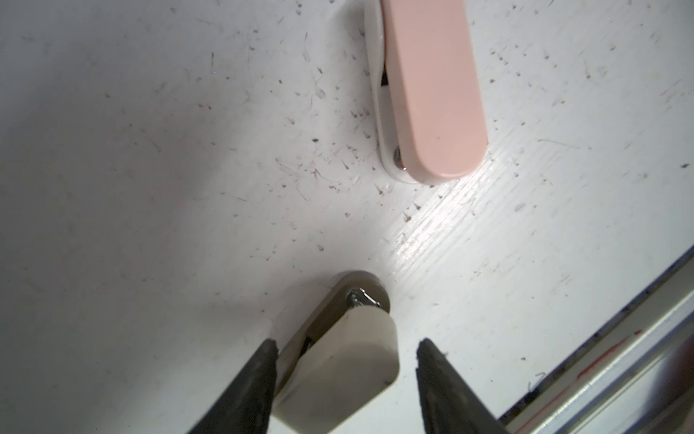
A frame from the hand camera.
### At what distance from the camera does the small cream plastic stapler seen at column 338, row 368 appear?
About 3.3 inches.

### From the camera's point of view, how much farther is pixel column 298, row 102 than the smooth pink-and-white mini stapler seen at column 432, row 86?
Something like 1.3 inches.

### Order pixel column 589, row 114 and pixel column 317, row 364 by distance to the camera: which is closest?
That's pixel column 317, row 364.

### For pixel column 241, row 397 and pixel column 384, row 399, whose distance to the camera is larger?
Pixel column 384, row 399 is further away.

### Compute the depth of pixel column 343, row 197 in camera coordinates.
Roughly 4.4 inches.

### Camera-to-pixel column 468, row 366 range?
It's 5.0 inches away.

